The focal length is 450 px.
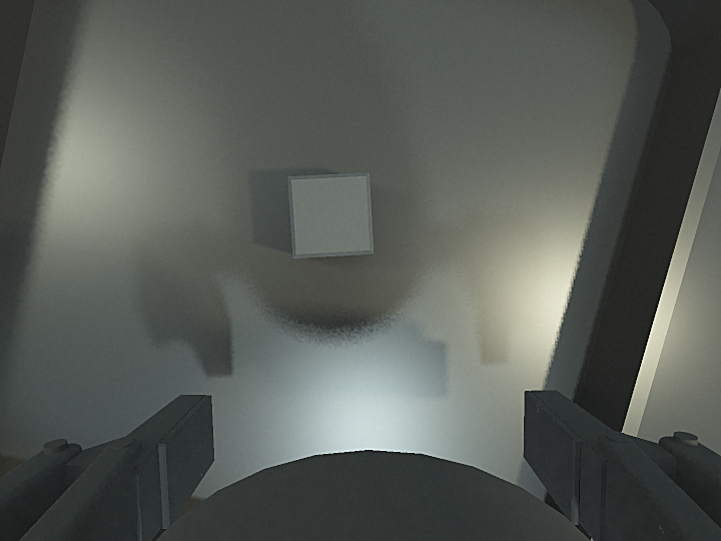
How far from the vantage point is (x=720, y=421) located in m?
0.190

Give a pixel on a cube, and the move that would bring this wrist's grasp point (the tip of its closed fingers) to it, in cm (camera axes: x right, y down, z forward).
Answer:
(330,214), offset (-1.2, -6.7, 0.7)

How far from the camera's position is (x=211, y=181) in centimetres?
17.4

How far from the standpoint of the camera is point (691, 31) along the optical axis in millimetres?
166

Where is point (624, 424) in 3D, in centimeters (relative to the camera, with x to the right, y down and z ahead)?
(9.1, 5.3, 15.6)

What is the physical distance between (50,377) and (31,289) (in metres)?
0.035

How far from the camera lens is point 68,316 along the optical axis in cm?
17.5

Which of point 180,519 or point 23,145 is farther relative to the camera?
point 23,145

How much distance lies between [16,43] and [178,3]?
0.060 m

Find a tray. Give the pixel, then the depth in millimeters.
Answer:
(475, 217), 178 millimeters

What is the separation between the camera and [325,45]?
0.564ft

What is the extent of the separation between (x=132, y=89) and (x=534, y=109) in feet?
0.506

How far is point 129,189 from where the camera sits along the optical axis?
0.567 feet

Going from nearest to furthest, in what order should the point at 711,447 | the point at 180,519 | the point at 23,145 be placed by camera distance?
the point at 180,519
the point at 23,145
the point at 711,447

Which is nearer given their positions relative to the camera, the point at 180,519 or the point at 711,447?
the point at 180,519

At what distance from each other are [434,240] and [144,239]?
4.42 inches

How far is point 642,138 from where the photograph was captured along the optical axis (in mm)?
179

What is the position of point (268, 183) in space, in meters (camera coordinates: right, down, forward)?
(-0.035, -0.033, 0.175)

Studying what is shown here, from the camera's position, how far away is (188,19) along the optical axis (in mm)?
170
